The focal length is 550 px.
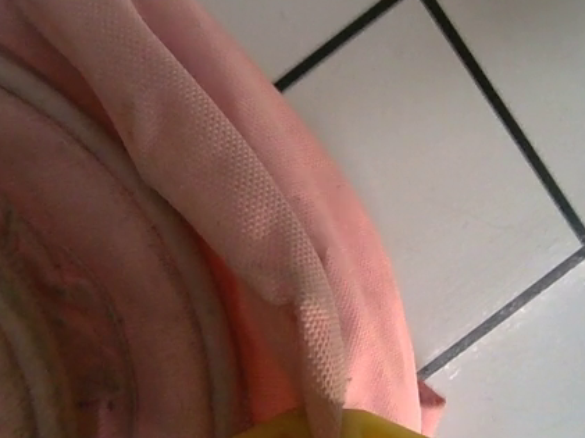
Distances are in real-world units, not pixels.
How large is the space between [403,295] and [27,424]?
110 mm

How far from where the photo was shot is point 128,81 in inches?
4.16

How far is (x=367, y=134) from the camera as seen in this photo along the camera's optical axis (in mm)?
164

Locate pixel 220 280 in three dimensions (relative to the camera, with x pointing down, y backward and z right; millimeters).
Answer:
(14, -128, -17)

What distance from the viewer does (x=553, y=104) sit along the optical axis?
0.545ft

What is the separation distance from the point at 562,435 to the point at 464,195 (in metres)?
0.09

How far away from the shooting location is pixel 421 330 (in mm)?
174

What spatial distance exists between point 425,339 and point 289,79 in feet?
0.30

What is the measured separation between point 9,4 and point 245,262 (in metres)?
0.09

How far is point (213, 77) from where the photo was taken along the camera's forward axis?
4.94 inches

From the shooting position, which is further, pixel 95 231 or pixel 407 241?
pixel 407 241

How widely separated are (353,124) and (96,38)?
0.257 ft

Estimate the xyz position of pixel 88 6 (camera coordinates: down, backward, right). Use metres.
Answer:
(-0.043, -0.113, -0.041)

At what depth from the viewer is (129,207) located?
128 mm

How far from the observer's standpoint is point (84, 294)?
135 millimetres

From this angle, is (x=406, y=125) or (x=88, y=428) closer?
(x=88, y=428)

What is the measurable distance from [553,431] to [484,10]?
140 mm

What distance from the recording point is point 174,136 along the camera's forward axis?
10.2 cm

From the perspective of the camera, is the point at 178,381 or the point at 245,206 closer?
the point at 245,206

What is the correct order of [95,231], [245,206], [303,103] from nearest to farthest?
1. [245,206]
2. [95,231]
3. [303,103]

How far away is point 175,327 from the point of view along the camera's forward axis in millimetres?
130

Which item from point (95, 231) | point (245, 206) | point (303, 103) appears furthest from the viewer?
point (303, 103)

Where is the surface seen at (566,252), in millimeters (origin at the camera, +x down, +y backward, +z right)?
(11, -173, 88)
